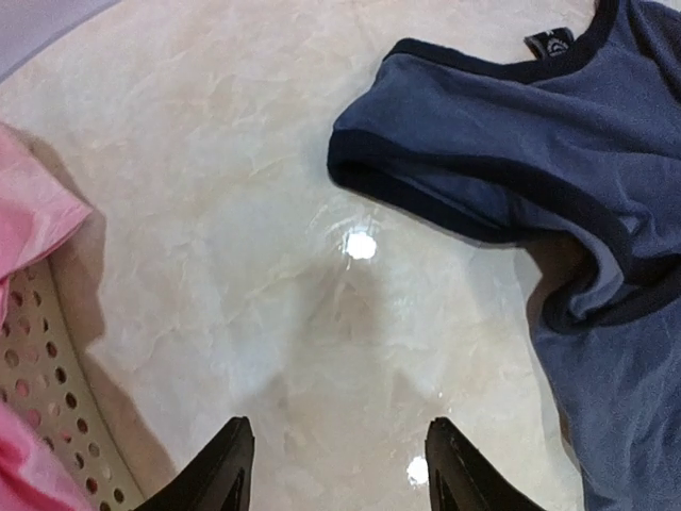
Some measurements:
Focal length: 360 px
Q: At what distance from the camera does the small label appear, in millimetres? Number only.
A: 171
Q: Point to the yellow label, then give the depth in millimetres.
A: No yellow label visible
